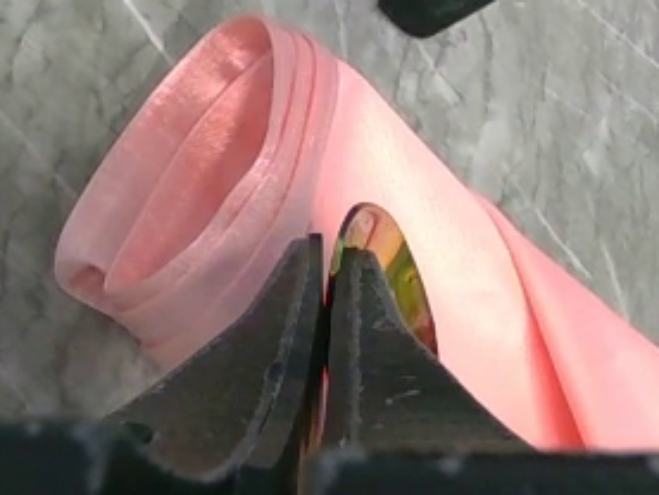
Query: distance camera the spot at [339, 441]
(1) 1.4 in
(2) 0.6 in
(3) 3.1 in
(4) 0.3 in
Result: (3)
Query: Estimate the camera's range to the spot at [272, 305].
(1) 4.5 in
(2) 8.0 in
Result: (1)
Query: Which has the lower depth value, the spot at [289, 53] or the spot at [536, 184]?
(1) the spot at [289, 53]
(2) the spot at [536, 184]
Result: (1)
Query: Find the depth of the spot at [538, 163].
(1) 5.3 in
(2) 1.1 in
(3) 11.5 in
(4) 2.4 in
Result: (3)
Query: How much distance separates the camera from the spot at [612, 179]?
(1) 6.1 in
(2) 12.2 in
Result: (2)
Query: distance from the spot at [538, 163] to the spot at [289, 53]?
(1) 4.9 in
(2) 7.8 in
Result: (1)
